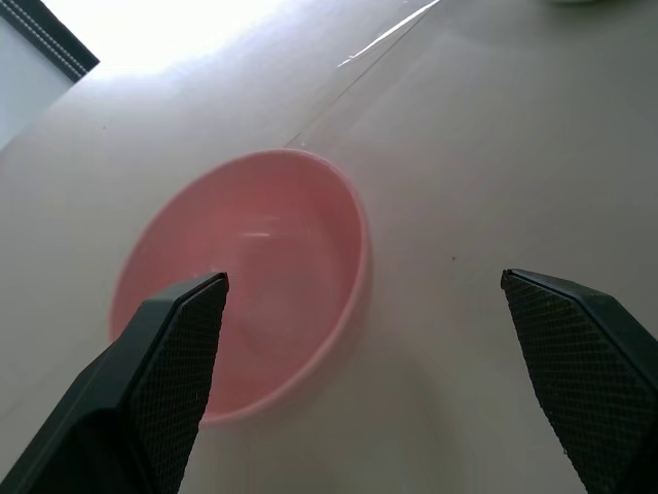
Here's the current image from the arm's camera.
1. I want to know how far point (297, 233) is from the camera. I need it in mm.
Maybe 230 millimetres.
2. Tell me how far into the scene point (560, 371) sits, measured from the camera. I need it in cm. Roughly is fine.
Roughly 8 centimetres.
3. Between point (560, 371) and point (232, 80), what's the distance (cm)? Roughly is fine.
Around 37 centimetres.
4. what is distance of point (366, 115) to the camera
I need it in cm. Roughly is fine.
Roughly 27 centimetres.
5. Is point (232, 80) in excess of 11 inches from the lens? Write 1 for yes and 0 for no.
1
